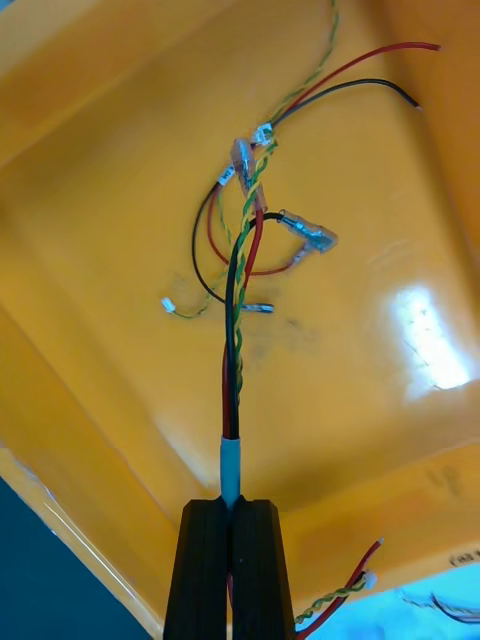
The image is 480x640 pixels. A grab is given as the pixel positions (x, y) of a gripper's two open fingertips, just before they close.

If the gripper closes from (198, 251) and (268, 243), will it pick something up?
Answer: Yes

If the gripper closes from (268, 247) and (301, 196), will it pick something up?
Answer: No

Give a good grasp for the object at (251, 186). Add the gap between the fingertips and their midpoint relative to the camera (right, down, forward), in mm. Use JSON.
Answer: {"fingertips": [[183, 246], [287, 243]], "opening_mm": 49, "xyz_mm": [2, -36, 189]}

